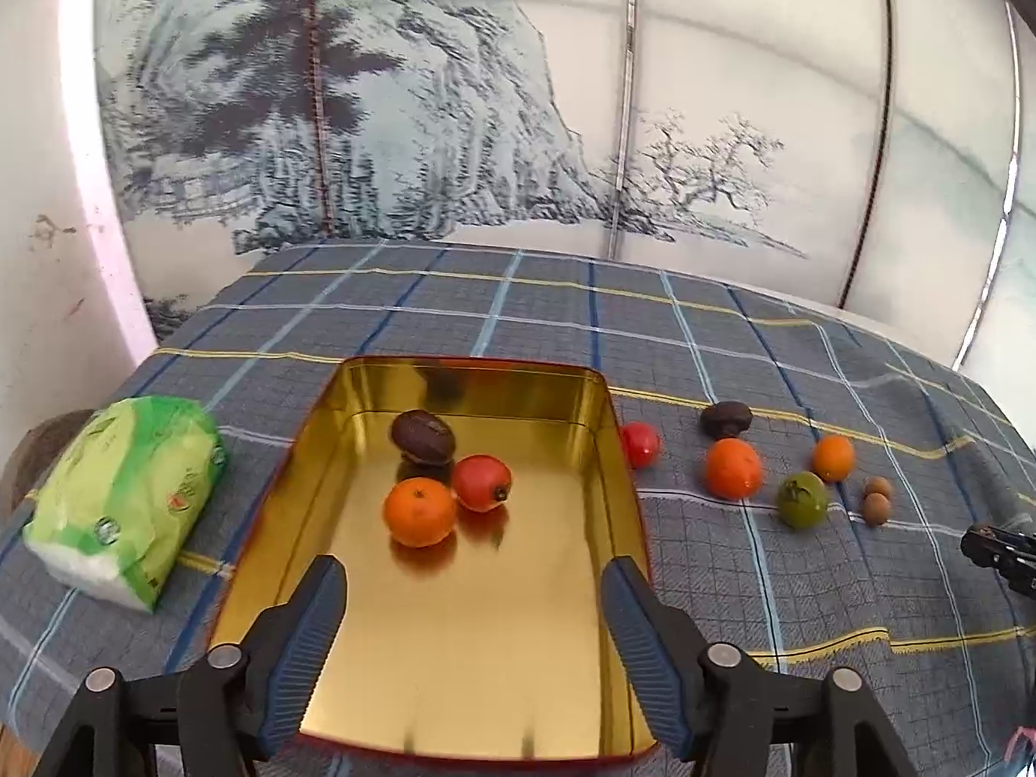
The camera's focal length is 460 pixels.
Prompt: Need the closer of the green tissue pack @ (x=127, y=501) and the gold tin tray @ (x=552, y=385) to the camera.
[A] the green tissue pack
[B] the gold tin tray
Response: [A] the green tissue pack

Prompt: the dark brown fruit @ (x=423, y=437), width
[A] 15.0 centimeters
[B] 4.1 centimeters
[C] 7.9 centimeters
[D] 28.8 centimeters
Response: [B] 4.1 centimeters

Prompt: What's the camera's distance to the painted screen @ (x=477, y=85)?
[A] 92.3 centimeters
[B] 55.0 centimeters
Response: [B] 55.0 centimeters

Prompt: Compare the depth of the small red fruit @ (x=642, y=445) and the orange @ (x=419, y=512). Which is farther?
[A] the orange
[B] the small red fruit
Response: [B] the small red fruit

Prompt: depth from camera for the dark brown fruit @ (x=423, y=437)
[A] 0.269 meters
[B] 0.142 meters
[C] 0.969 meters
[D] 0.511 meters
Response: [A] 0.269 meters

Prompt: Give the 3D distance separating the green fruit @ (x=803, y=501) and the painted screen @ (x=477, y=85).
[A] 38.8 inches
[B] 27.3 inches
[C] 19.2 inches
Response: [B] 27.3 inches

